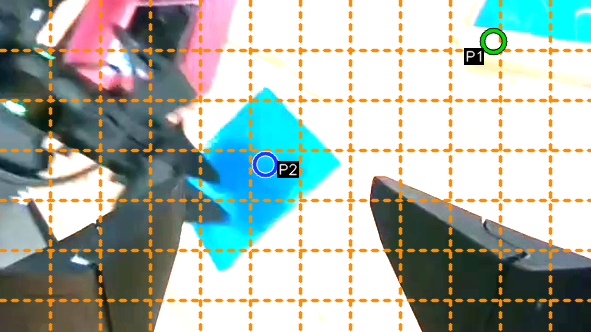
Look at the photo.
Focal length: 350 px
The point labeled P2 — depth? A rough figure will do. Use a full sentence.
The distance between the lens and the point labeled P2 is 16 in.
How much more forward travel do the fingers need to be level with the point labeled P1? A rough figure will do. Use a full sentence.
The gripper's remaining advance to be level with the point labeled P1 is 8 in.
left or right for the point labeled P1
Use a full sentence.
For alignment with the point labeled P1, the direction of travel is right.
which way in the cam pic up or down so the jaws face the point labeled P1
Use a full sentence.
Judging by the wrist camera, the tool tip reaches alignment with the point labeled P1 by moving up.
